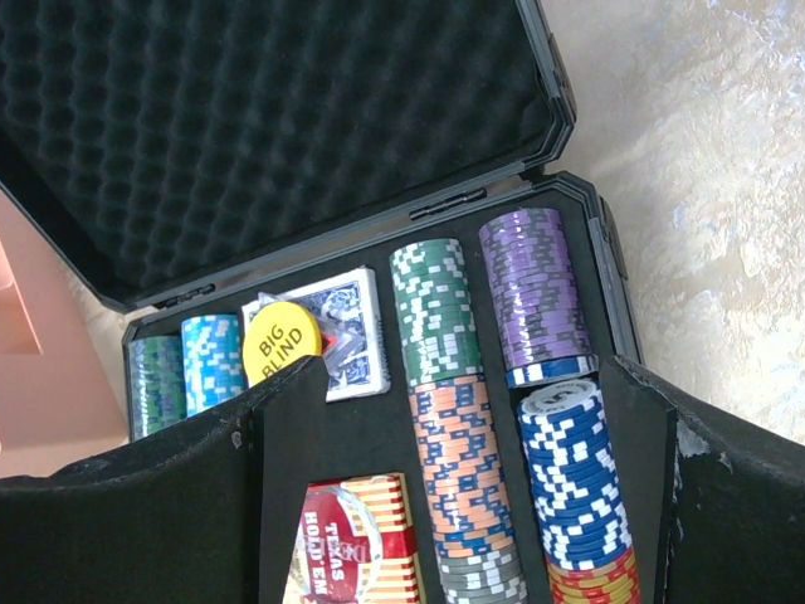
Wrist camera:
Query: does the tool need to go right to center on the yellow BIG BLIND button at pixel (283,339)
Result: No.
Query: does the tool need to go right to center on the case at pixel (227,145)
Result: No.
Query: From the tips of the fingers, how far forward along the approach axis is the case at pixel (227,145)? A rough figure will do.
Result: Looking down the gripper's axis, the fingertips are behind the case at pixel (227,145) by 18 cm.
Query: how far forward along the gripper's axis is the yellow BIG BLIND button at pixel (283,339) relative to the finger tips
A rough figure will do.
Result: Depth-wise, along the approach, the yellow BIG BLIND button at pixel (283,339) lies in front of the fingers by 8 cm.
